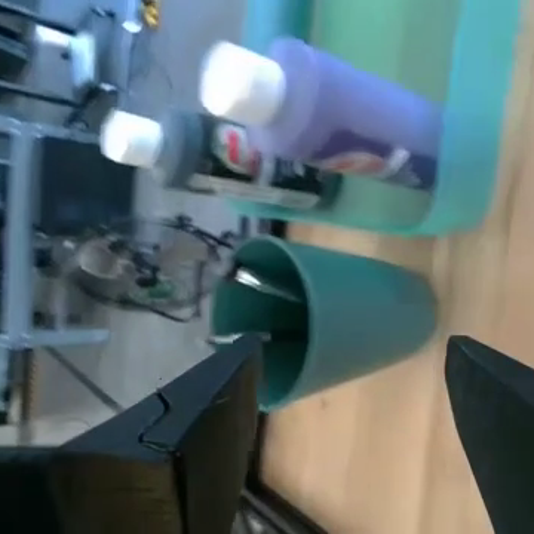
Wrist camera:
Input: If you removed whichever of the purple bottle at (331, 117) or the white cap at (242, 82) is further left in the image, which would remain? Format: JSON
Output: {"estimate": "the purple bottle"}
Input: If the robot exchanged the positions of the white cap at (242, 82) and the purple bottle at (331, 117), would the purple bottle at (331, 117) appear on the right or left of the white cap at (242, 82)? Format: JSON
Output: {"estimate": "left"}
